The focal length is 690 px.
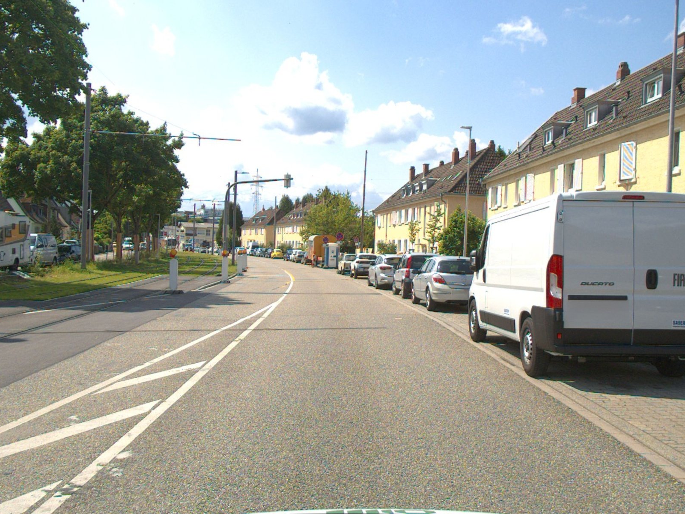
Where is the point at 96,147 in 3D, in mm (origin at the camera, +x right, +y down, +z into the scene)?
(-16107, -6855, 45386)

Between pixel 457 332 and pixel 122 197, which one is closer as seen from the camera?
pixel 457 332

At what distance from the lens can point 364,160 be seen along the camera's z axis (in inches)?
2666

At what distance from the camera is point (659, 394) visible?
7.39 m

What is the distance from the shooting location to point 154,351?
10163 mm

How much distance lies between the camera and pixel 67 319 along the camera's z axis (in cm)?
1461

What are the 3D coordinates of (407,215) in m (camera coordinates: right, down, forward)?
(6.67, -4.02, 70.48)

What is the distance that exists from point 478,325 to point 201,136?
1180 inches

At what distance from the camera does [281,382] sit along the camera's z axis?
7.96 metres

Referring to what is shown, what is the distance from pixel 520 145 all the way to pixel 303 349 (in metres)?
37.6

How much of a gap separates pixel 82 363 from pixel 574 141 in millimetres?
27804

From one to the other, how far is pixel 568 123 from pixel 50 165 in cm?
3102

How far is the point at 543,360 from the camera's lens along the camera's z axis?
28.3 ft

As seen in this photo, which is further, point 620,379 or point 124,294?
point 124,294

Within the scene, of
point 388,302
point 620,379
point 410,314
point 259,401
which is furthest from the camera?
point 388,302

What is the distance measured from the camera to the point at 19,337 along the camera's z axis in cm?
1190

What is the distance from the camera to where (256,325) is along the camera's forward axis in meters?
13.9

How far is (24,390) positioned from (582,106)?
3682cm

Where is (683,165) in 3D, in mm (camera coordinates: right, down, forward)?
(11183, -2839, 22641)

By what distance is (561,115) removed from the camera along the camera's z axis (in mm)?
41464

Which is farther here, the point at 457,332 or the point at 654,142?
the point at 654,142

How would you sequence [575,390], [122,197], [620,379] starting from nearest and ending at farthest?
[575,390], [620,379], [122,197]

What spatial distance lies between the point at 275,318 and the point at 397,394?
8404 mm
